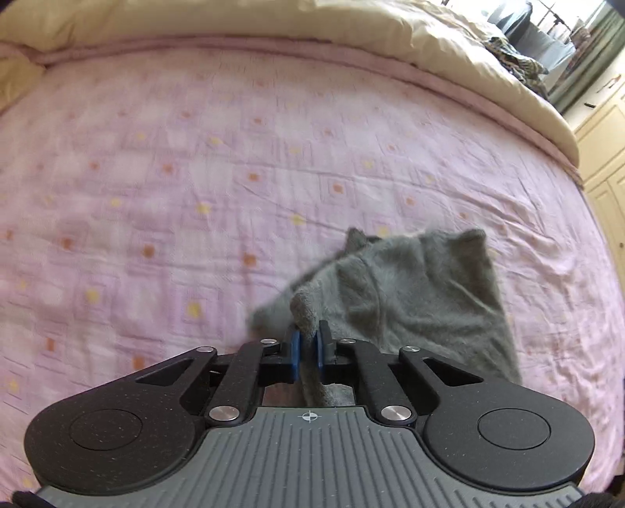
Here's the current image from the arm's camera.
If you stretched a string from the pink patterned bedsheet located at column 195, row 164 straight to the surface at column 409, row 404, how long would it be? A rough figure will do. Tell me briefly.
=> Approximately 26 cm.
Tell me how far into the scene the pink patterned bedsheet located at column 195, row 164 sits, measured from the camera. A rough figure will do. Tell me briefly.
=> Roughly 25 cm from the viewpoint.
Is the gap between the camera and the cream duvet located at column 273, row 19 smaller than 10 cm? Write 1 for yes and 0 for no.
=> 0
